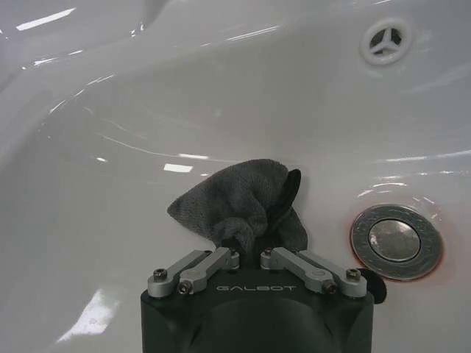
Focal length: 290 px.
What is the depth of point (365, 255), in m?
0.22
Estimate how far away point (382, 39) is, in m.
0.18
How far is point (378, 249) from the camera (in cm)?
21.9
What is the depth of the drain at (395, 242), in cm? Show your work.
Physical size ≈ 5.5 cm
Opposite edges: (380, 273), (412, 210)
Apparent size = sqrt((412 - 380)^2 + (273 - 210)^2) = 71 px
Depth = focal length * physical size / apparent size = 290 * 5.5 / 71 = 22.5 cm
